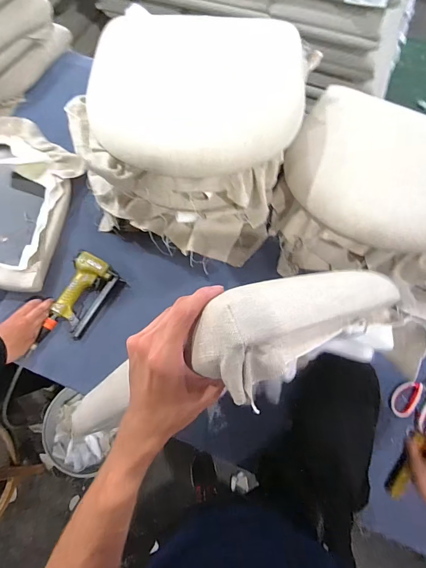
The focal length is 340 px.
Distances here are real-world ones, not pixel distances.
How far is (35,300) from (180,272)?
0.36m

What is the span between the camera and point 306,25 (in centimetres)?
127.4

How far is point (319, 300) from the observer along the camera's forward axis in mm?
329

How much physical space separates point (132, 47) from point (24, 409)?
4.550ft

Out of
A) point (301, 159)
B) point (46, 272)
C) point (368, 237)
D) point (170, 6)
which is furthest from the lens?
point (170, 6)

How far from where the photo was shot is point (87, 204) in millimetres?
969

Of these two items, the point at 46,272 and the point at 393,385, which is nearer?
the point at 393,385

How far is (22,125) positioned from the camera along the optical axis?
97.1cm

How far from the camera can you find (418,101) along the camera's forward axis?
7.654 ft

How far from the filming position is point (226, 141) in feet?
2.04

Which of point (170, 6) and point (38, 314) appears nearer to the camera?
point (38, 314)

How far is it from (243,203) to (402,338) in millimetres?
386

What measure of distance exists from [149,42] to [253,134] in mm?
360

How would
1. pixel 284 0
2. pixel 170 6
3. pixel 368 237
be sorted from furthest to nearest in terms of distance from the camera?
1. pixel 170 6
2. pixel 284 0
3. pixel 368 237

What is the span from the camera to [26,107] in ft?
3.79

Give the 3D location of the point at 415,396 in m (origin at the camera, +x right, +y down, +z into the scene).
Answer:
(0.455, 0.252, 0.767)

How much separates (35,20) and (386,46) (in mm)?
1648

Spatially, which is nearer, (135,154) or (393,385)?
(135,154)

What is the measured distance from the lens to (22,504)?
4.492 feet

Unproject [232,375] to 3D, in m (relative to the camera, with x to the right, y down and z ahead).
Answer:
(0.016, 0.073, 0.271)

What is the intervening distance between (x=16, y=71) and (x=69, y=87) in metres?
0.16

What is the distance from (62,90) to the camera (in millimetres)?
1193

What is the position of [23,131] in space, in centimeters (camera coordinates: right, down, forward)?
(-53.6, -43.3, 97.0)
